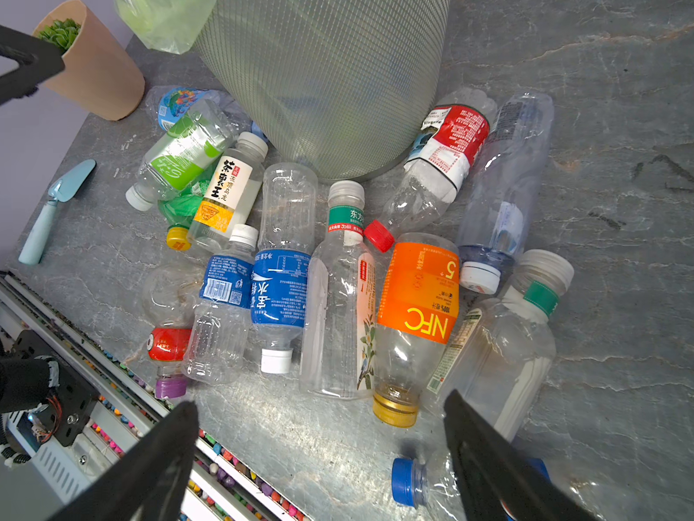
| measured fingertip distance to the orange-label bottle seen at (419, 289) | 7.3 inches. |
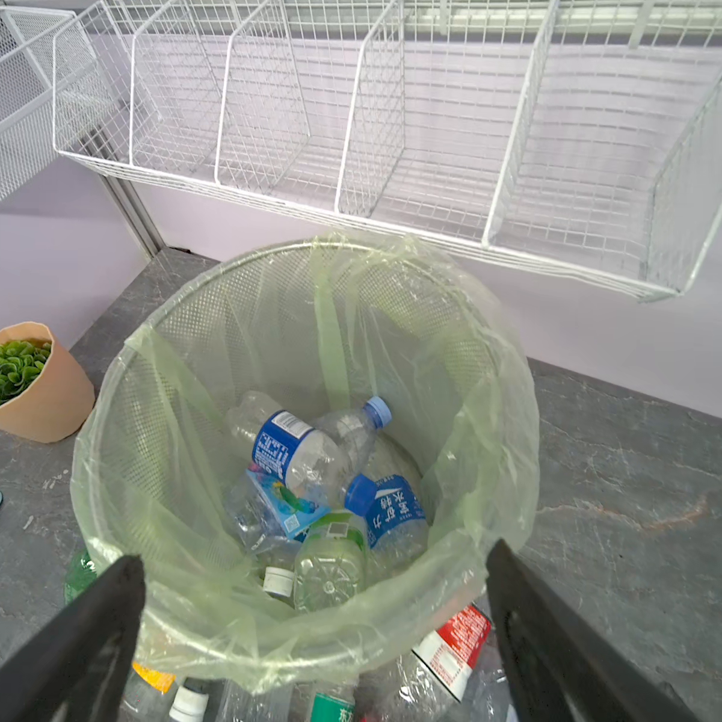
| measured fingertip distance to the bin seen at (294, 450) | 10.6 inches. |
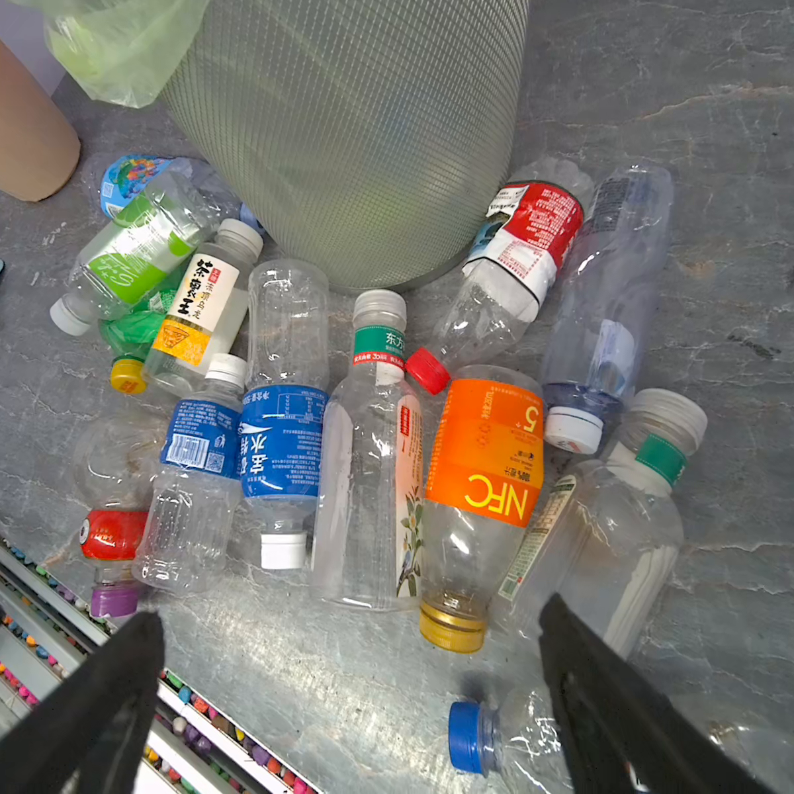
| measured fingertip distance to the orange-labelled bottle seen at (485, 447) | 7.5 inches. |
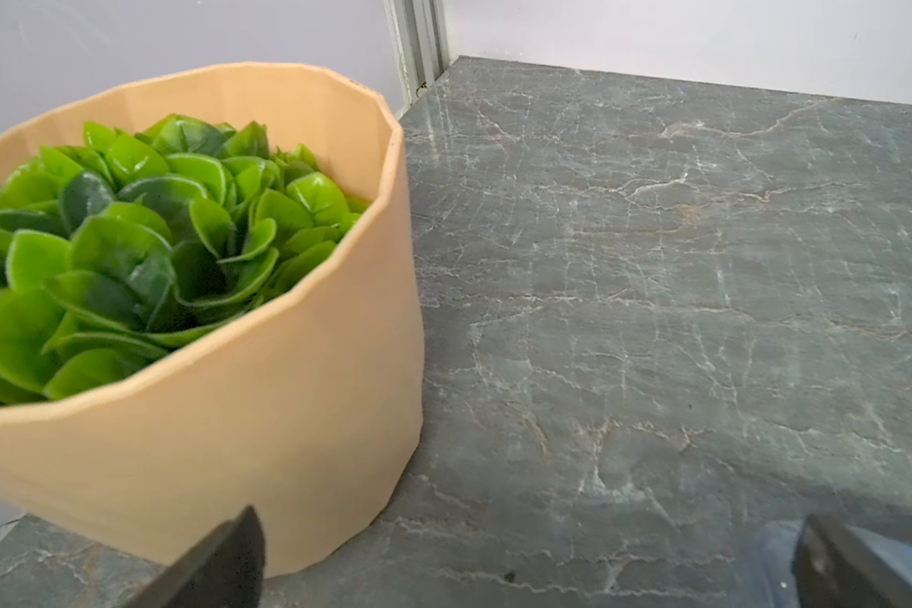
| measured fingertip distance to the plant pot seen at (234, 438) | 2.6 inches. |
